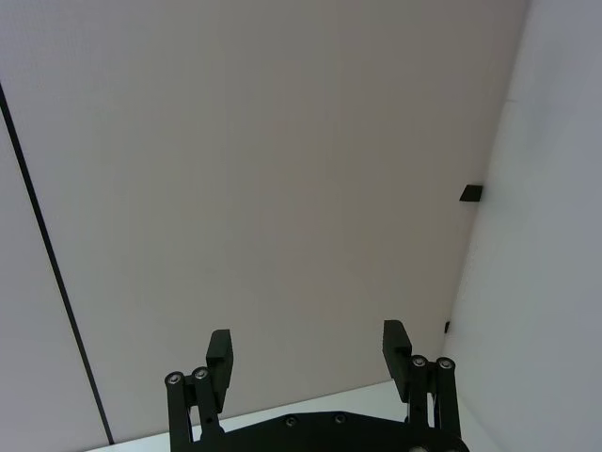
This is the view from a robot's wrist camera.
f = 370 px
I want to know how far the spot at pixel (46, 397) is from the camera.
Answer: Roughly 35.1 cm from the viewpoint.
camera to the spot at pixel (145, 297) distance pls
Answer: Close to 32.9 cm.
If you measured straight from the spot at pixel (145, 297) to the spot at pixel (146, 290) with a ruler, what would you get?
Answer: Looks like 0.7 cm.
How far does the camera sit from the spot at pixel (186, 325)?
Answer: I'd say 35.3 cm.
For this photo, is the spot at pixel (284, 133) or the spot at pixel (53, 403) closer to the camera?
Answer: That would be the spot at pixel (284, 133).
